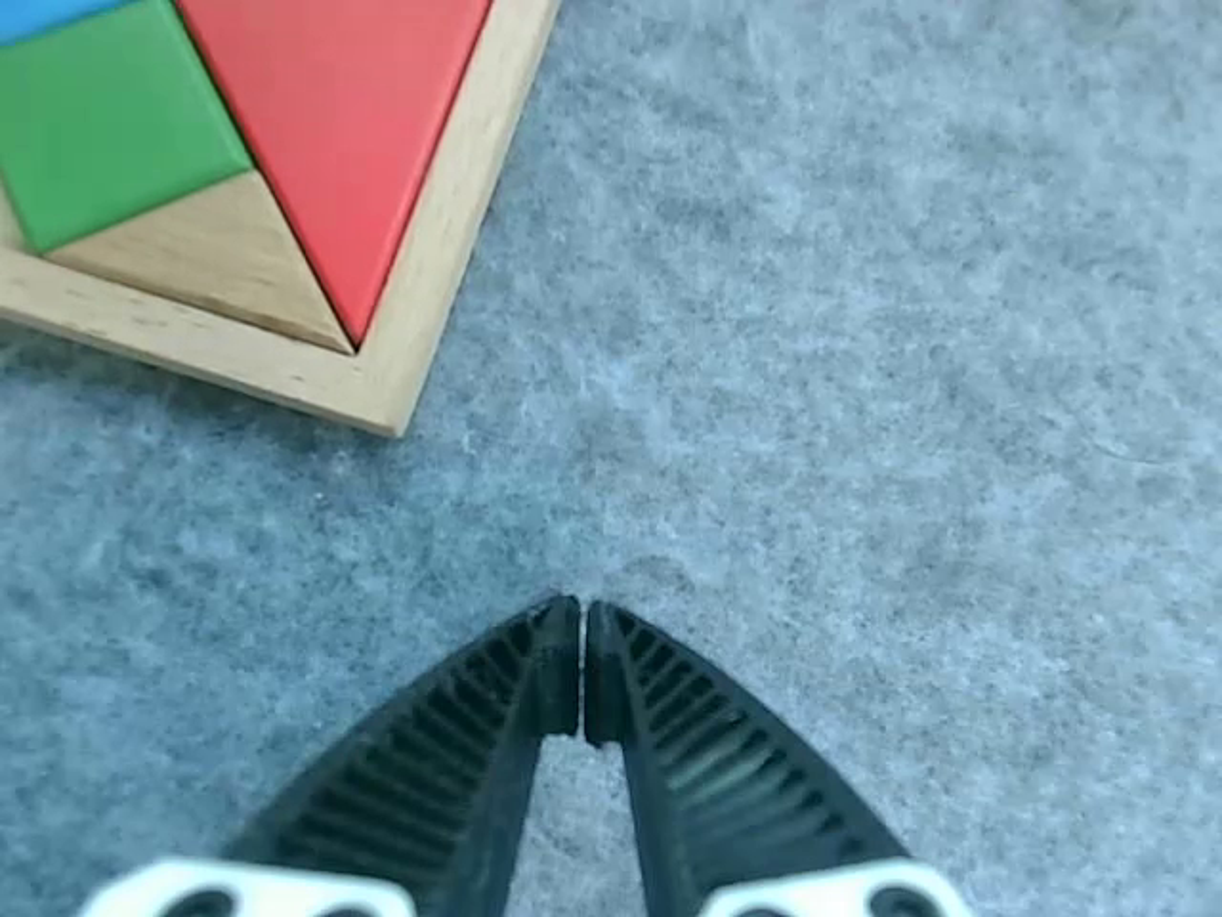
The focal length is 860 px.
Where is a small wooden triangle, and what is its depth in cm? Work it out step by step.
Position in the image: (218, 249)
Endpoints: (199, 305), (239, 176)
Size in the image = sqrt((239 - 199)**2 + (305 - 176)**2) = 135 px
Real size ~ 2.2 cm
Depth = focal length * real size / size in the image = 860 * 2.2 / 135 = 14.0 cm
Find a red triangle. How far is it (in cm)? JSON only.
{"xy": [337, 86], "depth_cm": 14.1}
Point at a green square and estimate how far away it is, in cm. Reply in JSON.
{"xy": [117, 125], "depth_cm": 13.4}
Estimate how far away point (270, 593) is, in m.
0.13
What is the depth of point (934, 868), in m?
0.14
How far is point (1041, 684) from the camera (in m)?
0.15
